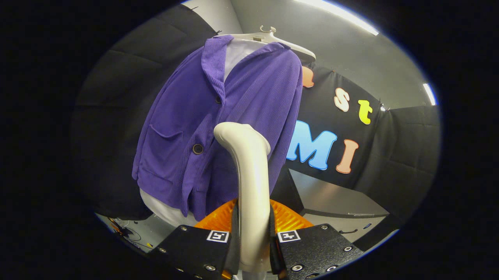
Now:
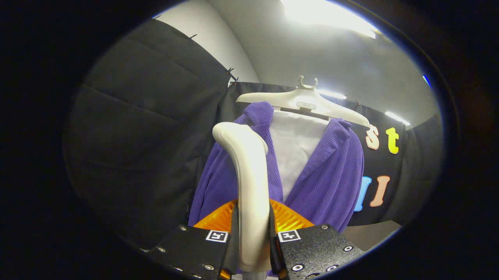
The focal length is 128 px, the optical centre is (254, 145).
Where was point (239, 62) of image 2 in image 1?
[229, 26]
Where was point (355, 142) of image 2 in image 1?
[295, 56]
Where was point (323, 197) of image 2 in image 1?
[254, 81]
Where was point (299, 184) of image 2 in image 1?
[234, 73]
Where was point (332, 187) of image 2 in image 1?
[263, 75]
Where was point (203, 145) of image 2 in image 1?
hidden
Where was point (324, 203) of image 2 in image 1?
[254, 85]
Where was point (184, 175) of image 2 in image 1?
hidden
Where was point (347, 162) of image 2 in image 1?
[283, 64]
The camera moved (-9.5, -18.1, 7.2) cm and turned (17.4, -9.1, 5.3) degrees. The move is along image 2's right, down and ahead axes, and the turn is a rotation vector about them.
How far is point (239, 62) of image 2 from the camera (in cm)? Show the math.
Match in image 1: (229, 26)
Lens distortion: too large to triangulate
Estimated depth ≈ 201.2 cm
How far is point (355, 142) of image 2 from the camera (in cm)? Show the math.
Match in image 1: (295, 56)
Lens distortion: too large to triangulate
Estimated depth ≈ 21.2 cm
